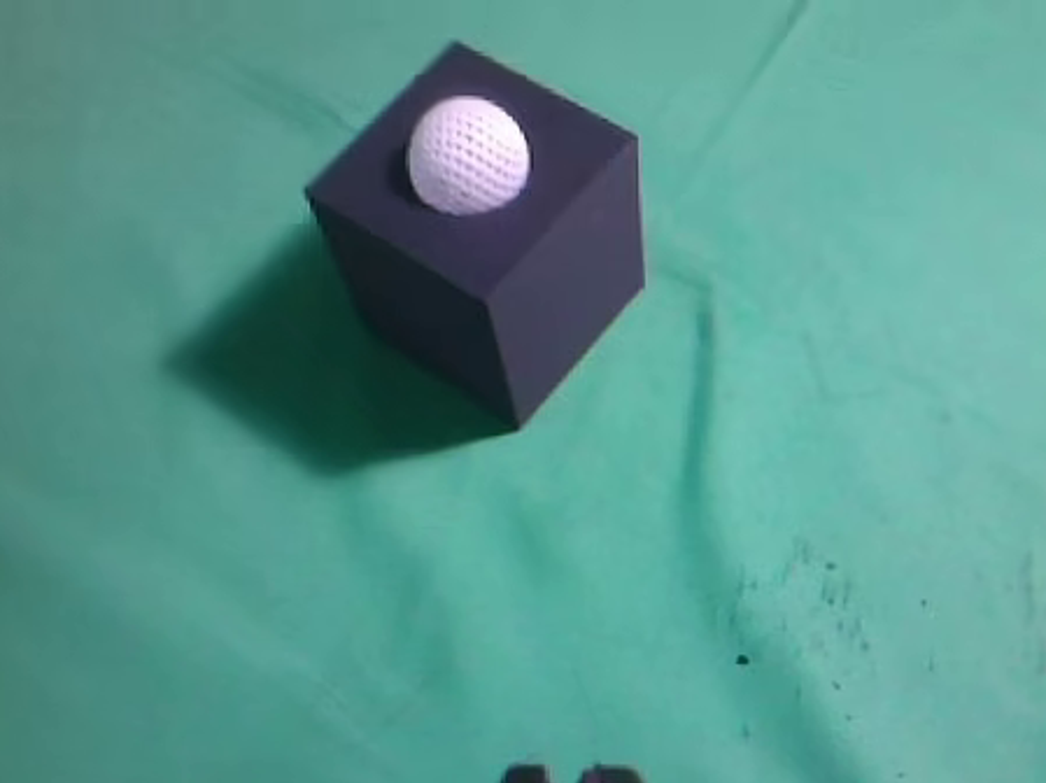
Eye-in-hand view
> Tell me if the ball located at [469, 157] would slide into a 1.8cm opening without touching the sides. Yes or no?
no
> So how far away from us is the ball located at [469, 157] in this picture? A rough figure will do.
36cm
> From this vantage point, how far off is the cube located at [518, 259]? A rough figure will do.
36cm
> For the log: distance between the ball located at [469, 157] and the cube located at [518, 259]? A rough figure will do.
4cm
